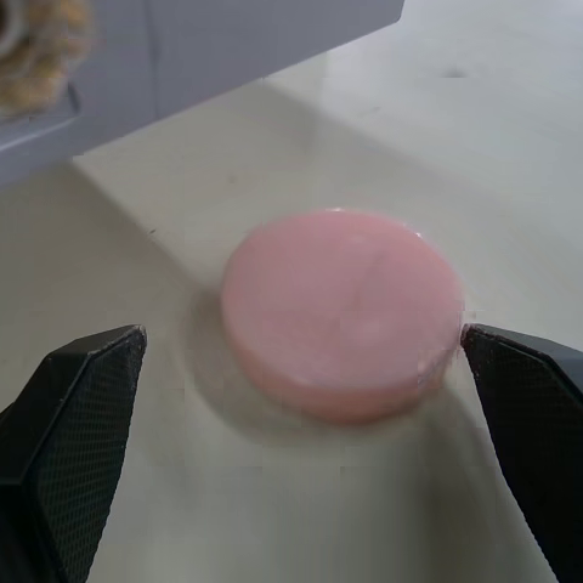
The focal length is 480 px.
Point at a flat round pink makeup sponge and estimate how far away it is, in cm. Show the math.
Pixel: (341, 312)
Opposite edges: (221, 298), (460, 334)
Apparent span = √((460 − 221)² + (334 − 298)²) = 242 px
Real span ≈ 5.0 cm
Distance = focal length × real span ÷ apparent span = 480 × 5.0 ÷ 242 = 9.9 cm
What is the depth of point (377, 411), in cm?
9.5
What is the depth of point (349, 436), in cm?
9.3
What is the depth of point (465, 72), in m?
0.20
